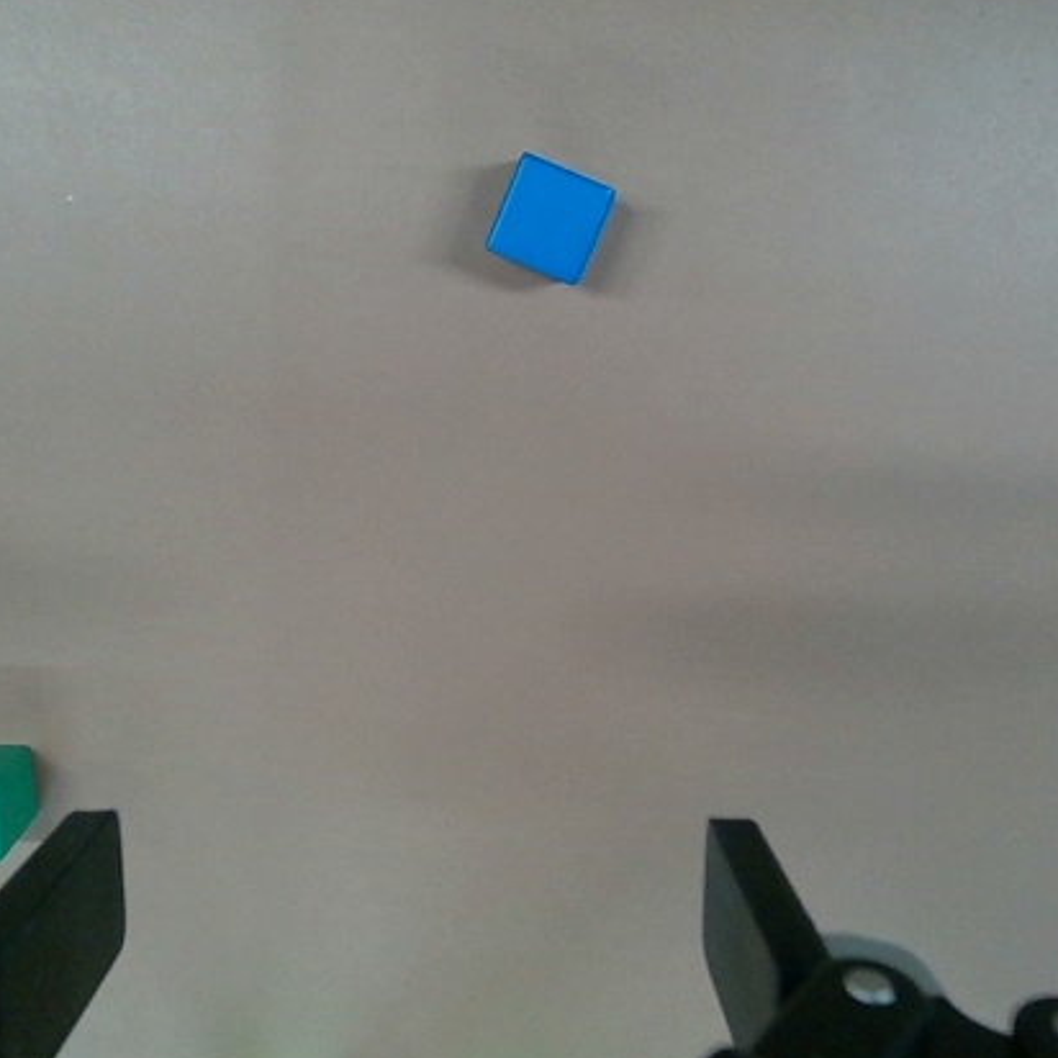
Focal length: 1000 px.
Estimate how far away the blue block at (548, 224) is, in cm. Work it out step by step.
Physical size ≈ 5.0 cm
Edges: (530, 267), (571, 170)
Size in pixels = sqrt((571 - 530)^2 + (267 - 170)^2) = 105 px
Depth = focal length * physical size / size in pixels = 1000 * 5.0 / 105 = 47.6 cm
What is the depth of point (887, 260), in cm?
53.7
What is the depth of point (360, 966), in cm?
65.0
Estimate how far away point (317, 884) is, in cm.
63.3
